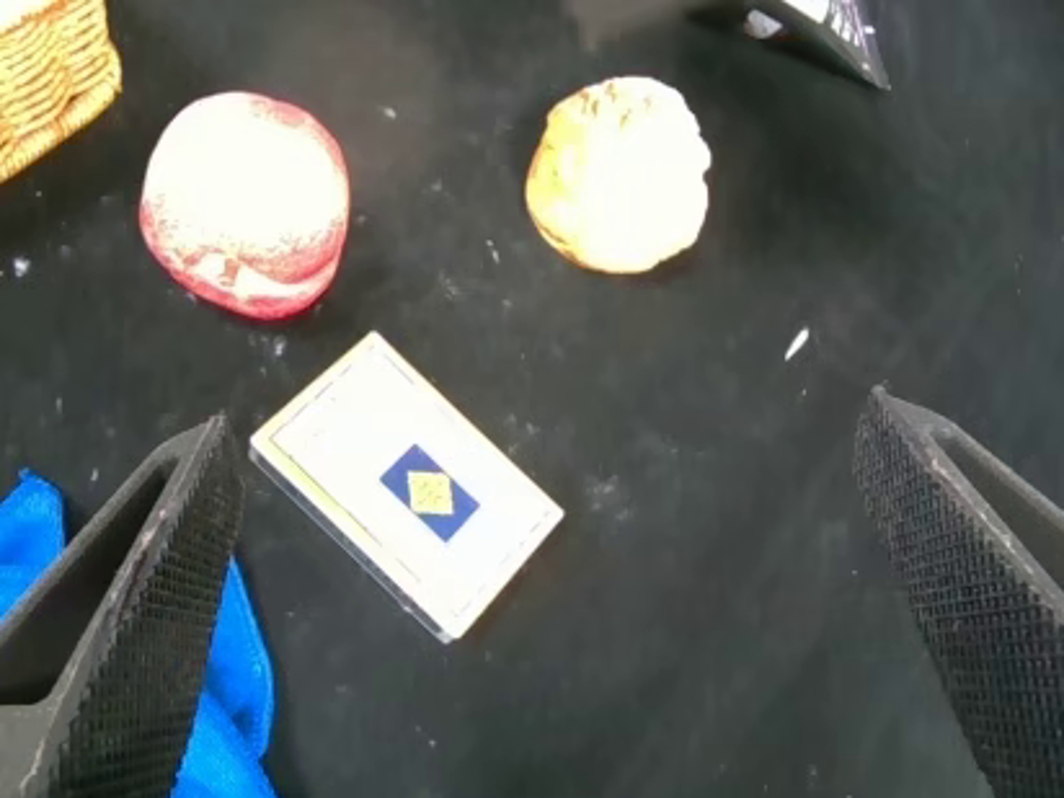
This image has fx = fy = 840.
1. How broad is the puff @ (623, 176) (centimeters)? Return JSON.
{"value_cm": 7.3}
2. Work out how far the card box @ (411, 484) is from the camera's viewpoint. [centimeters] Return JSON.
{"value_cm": 28.9}
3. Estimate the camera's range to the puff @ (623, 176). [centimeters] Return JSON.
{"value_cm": 33.2}
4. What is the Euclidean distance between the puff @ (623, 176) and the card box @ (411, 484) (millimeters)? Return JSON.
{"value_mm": 152}
